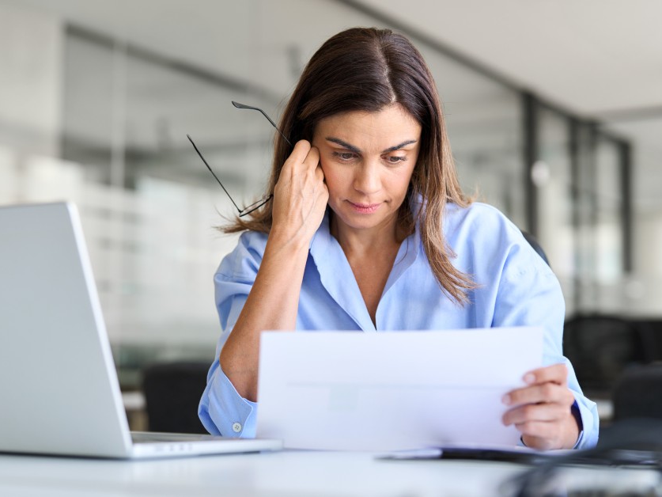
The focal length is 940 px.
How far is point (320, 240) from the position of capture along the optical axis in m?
1.74

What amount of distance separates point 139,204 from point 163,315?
1.63ft

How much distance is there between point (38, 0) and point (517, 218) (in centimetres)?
449

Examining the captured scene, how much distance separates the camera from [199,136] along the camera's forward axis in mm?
4258

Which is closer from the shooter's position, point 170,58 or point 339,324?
point 339,324

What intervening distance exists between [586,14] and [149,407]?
390 centimetres

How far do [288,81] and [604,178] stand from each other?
3970 millimetres

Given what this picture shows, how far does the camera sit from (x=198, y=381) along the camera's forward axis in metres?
2.67

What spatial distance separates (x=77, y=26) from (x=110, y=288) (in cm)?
110

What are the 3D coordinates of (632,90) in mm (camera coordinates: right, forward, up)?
(2260, 7038, 1183)

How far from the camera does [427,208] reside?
1.68 m

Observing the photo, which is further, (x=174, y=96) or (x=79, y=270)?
(x=174, y=96)

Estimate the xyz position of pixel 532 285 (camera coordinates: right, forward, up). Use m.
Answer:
(0.33, 1.54, -0.06)

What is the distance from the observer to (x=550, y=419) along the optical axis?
107 cm

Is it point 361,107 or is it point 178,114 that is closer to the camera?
point 361,107

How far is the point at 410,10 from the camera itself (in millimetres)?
5492

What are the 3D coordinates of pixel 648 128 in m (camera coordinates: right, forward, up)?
(2.54, 7.53, 0.96)

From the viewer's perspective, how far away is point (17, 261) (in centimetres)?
90

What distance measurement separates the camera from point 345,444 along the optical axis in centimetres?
108

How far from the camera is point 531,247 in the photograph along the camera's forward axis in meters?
1.75

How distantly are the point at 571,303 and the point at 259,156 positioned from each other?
12.5 ft

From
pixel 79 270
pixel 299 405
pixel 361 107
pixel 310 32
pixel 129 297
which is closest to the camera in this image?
pixel 79 270

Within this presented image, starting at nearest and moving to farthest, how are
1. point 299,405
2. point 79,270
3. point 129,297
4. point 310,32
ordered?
point 79,270, point 299,405, point 129,297, point 310,32
